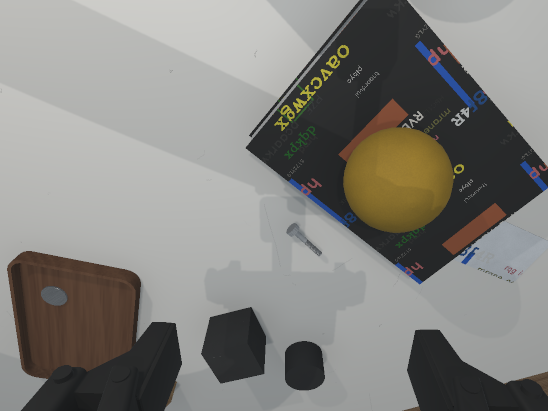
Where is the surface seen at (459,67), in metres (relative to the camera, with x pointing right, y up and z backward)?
(0.119, 0.088, -0.220)

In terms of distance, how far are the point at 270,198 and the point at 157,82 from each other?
0.406 feet

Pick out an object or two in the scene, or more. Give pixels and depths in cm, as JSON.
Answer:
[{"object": "book", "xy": [406, 91], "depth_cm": 22.8}, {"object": "cap", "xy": [304, 366], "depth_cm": 35.7}, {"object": "bolt", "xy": [296, 232], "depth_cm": 30.4}, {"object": "tray", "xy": [76, 321], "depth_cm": 37.1}, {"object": "card", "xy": [504, 252], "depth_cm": 32.2}, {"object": "coin", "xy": [54, 295], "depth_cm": 35.2}]

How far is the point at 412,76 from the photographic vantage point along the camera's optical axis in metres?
0.223

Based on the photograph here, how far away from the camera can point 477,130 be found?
23.8cm

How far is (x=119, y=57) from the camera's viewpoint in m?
0.253

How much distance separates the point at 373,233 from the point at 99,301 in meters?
0.278

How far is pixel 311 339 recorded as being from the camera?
383mm

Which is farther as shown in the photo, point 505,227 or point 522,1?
point 505,227

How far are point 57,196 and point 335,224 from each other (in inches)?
9.48

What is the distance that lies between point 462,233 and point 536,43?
0.145m

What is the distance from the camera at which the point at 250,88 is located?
0.260 meters

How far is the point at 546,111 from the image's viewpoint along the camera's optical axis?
26.1cm

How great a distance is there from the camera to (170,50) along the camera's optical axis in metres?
0.250

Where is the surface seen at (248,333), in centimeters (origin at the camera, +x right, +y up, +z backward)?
(-2.4, -12.2, -33.0)

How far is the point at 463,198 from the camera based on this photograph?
26.3cm
